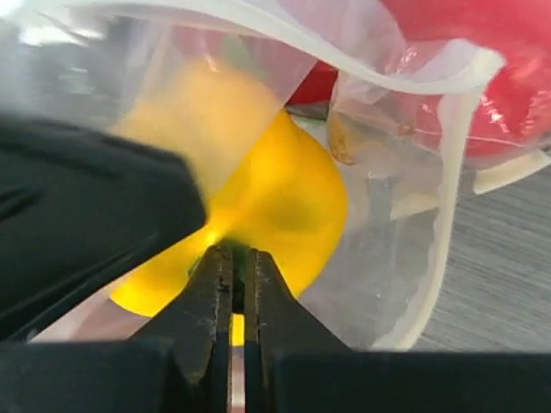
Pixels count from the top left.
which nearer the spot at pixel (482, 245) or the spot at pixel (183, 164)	The spot at pixel (183, 164)
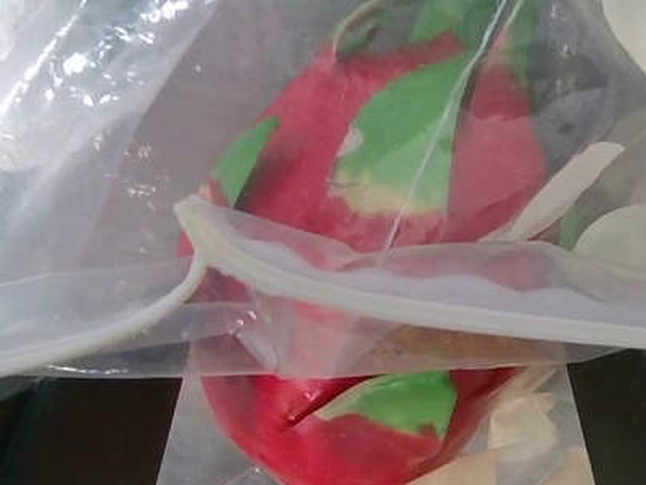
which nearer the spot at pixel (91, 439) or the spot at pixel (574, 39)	The spot at pixel (91, 439)
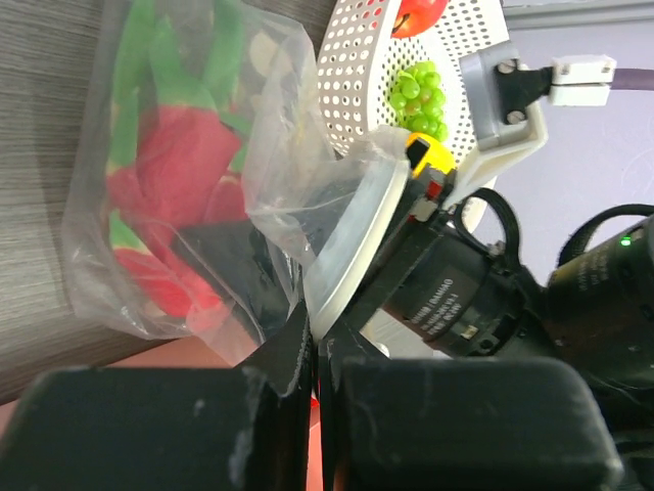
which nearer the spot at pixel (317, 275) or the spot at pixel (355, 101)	The spot at pixel (317, 275)
